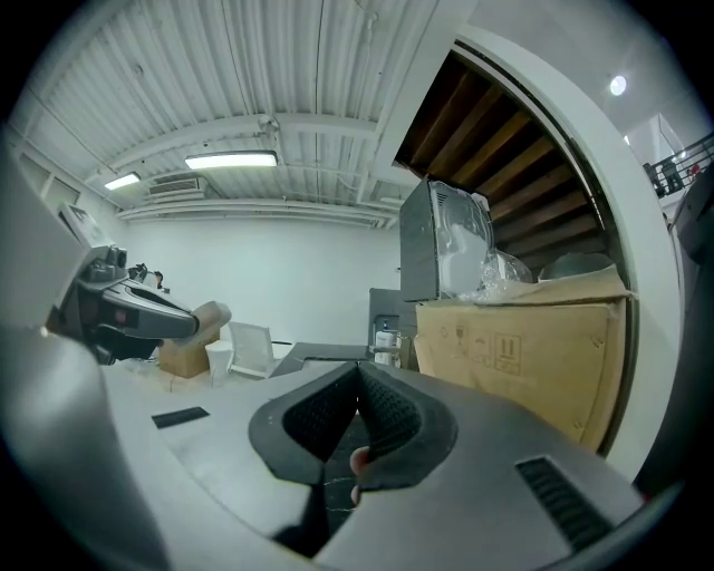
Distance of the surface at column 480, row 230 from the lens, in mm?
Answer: 955 mm
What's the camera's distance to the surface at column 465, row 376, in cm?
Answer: 31.1 cm
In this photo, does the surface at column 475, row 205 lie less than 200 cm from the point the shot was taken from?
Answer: Yes
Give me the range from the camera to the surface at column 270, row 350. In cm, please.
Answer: 134.2 cm
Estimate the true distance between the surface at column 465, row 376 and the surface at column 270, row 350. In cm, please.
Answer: 151.2 cm
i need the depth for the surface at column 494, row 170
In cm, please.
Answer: 111.6 cm
